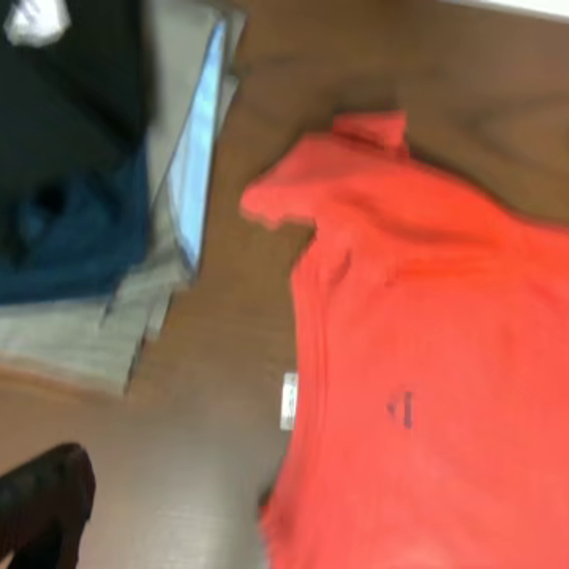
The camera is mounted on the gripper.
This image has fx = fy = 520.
gripper advance to level with the navy garment at (82,223):
9.9 inches
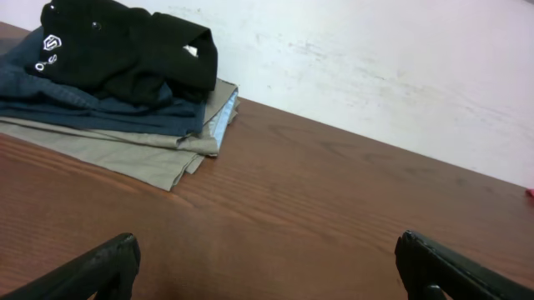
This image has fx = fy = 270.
gripper advance to level with the cloth at (115,49):
12.0 inches
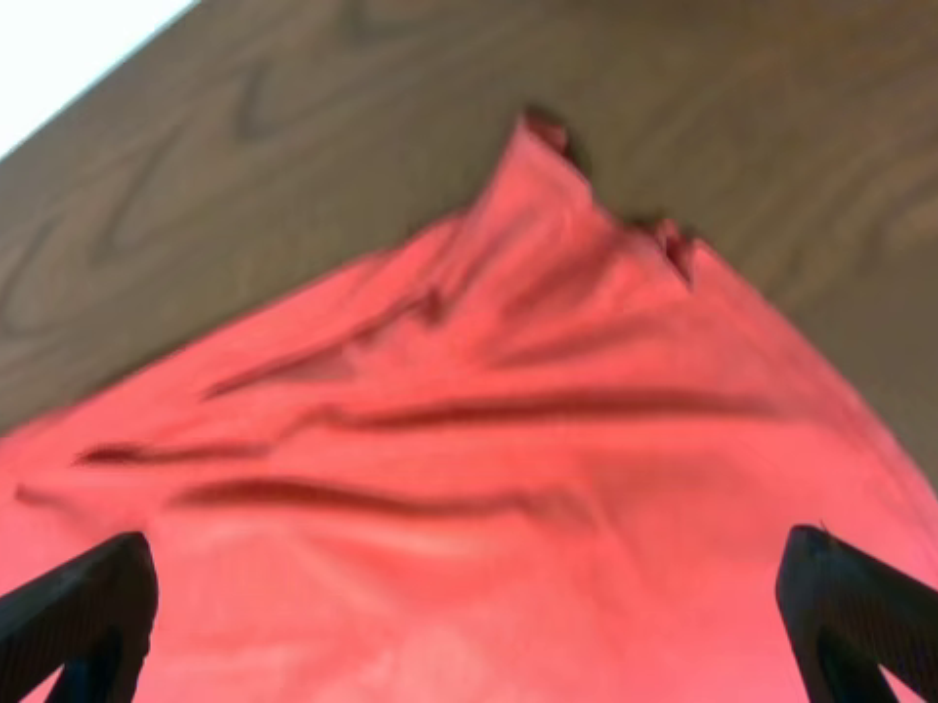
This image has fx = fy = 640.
gripper advance to level with the red cloth at (469,475):
9.3 inches
